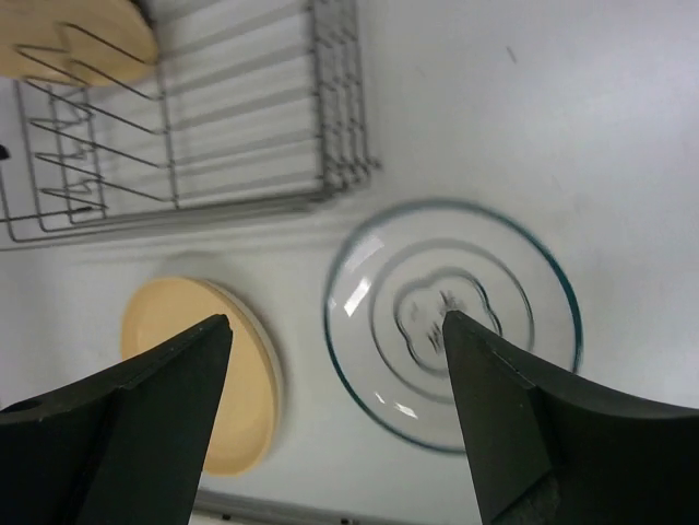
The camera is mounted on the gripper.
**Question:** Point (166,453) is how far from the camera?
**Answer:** Around 9.9 cm.

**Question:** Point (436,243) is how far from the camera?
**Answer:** Around 29.8 cm.

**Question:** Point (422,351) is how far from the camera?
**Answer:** Around 31.4 cm.

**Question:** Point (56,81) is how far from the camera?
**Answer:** Around 38.5 cm.

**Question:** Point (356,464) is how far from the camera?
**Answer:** Around 35.7 cm.

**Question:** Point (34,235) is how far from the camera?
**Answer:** Around 50.9 cm.

